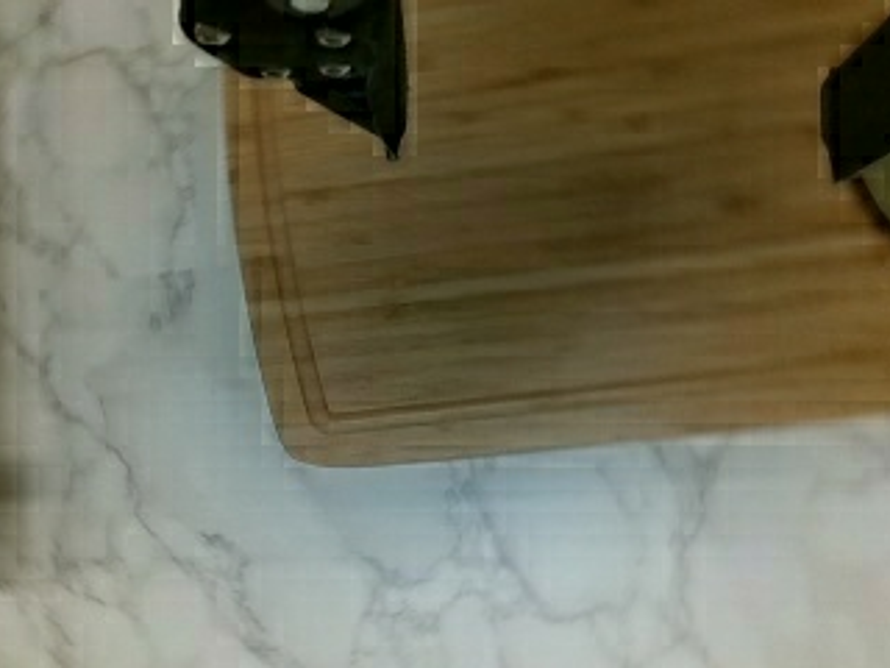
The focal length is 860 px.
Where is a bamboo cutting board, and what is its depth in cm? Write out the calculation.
Position in the image: (616, 279)
Edges: (240, 249), (854, 187)
Size in the image = sqrt((854 - 240)^2 + (249 - 187)^2) = 617 px
Actual size: about 27.7 cm
Depth = focal length * actual size / size in the image = 860 * 27.7 / 617 = 38.6 cm
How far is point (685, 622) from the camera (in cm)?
36.3
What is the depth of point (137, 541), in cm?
38.6
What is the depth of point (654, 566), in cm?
36.8
